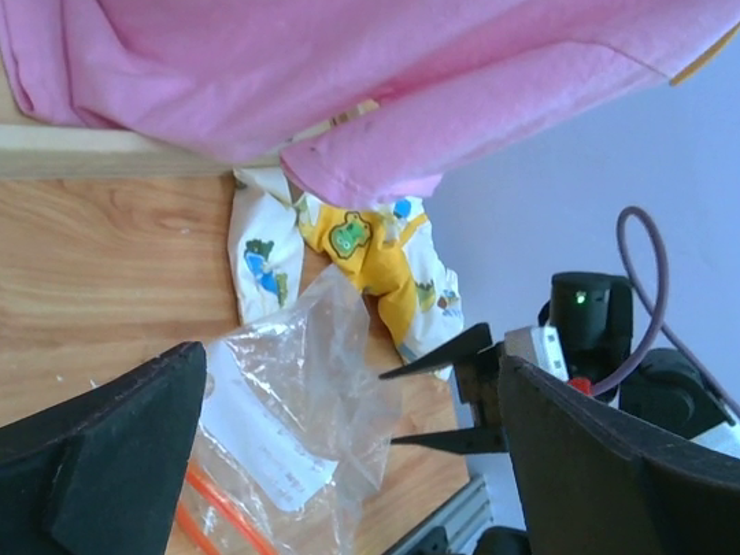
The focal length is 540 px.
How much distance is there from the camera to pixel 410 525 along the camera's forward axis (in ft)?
2.187

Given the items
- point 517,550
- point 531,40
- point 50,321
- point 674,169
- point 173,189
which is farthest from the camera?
point 674,169

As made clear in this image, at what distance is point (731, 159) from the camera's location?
2.581ft

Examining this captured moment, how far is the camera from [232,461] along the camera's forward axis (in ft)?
1.220

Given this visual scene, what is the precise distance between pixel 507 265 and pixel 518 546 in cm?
46.9

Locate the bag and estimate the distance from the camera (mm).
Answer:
(303, 411), 426 mm

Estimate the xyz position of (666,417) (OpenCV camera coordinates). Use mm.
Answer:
(242, 114, 440)

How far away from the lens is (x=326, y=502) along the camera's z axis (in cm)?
42.9

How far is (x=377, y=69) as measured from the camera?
0.324 m

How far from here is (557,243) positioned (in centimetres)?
89.0

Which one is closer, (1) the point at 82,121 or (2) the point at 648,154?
(1) the point at 82,121

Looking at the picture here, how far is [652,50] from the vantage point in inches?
11.35

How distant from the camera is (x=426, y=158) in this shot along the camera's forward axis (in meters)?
0.330

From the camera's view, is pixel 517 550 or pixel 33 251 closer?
pixel 33 251

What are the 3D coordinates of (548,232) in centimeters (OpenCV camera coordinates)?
(29.5, -7.4, 89.7)

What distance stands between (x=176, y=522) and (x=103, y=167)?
26.3cm

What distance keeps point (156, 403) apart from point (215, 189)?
0.425 m
